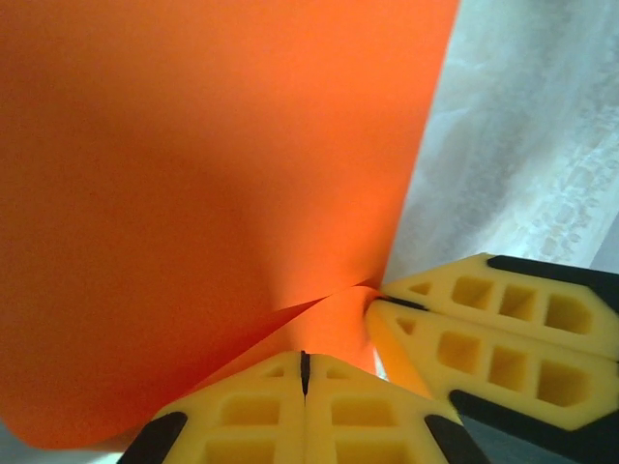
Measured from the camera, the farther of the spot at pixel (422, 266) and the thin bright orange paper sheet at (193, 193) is the spot at pixel (422, 266).
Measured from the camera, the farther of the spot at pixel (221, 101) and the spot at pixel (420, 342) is the spot at pixel (420, 342).
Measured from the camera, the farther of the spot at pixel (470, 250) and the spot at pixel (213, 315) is the spot at pixel (470, 250).
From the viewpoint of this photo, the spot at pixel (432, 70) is 0.097 metres away.
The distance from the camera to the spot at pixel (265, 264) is 0.087 metres.
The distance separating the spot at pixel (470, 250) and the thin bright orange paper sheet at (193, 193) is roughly 0.141 metres.
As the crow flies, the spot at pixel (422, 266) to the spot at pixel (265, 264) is 0.078 metres.
